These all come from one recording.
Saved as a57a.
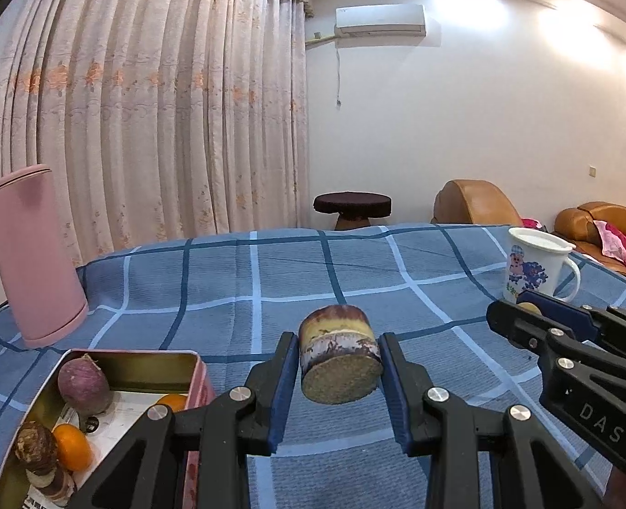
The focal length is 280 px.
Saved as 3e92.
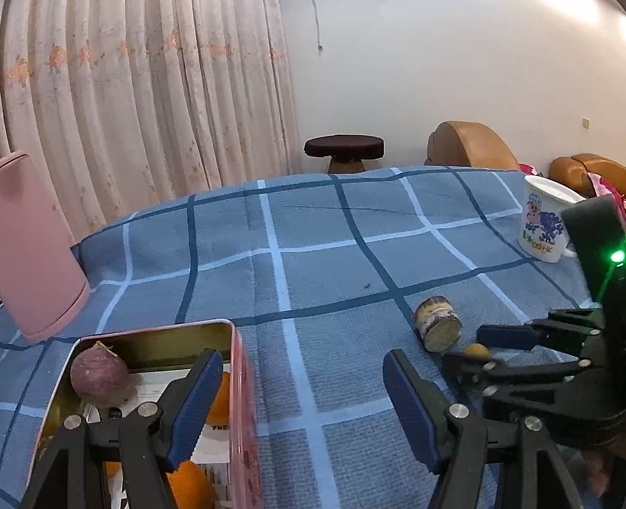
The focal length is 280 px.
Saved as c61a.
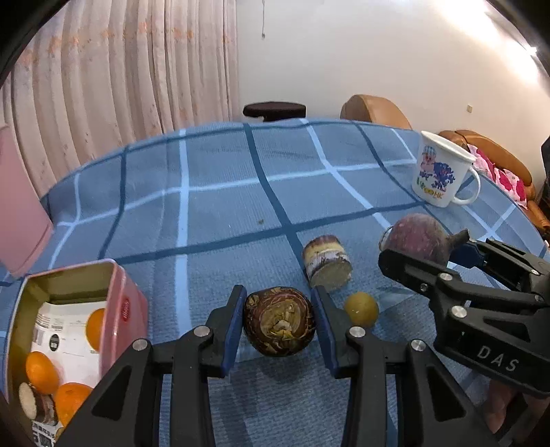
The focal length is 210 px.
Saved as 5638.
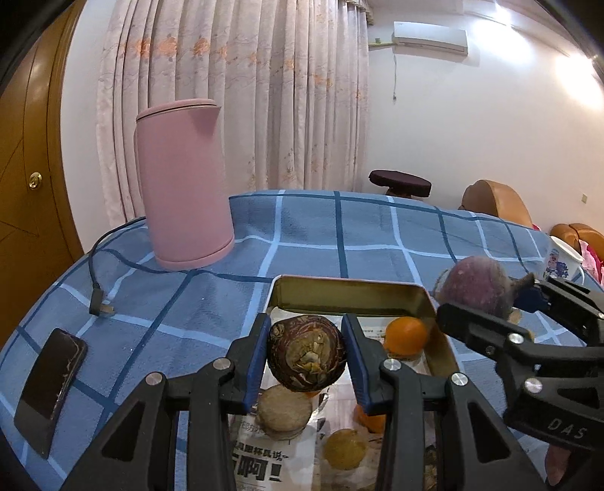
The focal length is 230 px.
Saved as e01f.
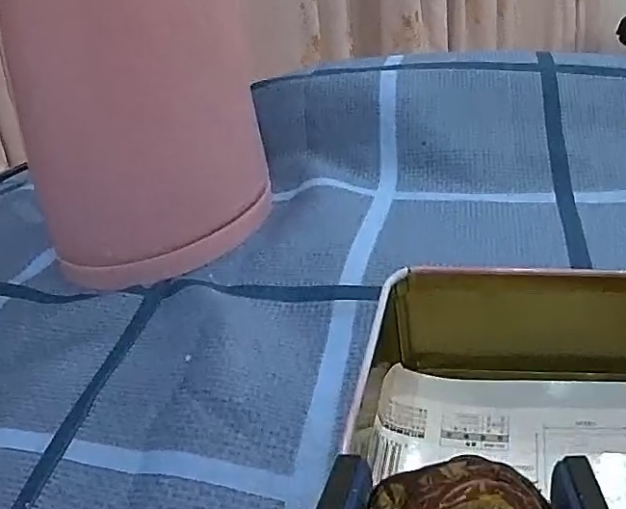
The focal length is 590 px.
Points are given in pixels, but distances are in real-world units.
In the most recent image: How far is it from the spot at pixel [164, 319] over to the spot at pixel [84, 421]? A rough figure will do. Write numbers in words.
seven centimetres
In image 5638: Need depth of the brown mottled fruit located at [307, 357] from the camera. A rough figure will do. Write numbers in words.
nine centimetres
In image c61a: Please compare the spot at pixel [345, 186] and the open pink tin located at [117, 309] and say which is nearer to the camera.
the open pink tin located at [117, 309]
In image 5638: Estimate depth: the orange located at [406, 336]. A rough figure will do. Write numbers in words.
eighteen centimetres
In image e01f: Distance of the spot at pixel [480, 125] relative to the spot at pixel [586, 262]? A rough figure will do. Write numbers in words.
thirteen centimetres
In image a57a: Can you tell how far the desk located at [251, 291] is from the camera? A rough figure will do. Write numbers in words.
thirty-six centimetres
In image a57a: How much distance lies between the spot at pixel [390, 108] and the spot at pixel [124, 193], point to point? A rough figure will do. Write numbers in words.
two hundred twenty centimetres
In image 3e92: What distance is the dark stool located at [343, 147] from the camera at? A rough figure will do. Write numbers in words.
one hundred ninety-two centimetres
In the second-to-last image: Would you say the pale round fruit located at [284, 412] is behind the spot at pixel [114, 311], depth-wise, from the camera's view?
no
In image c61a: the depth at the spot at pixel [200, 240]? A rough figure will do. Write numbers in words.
nineteen centimetres
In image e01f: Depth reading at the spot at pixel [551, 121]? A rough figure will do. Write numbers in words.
thirty-four centimetres
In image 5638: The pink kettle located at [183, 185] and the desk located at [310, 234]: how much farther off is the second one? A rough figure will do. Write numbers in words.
thirteen centimetres
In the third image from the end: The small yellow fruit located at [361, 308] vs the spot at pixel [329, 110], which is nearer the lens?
the small yellow fruit located at [361, 308]
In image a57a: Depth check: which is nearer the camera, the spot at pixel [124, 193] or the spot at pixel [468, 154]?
the spot at pixel [124, 193]
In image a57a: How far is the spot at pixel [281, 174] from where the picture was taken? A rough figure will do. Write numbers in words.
two hundred eighteen centimetres
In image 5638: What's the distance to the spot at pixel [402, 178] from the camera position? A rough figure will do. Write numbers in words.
one hundred ninety-six centimetres
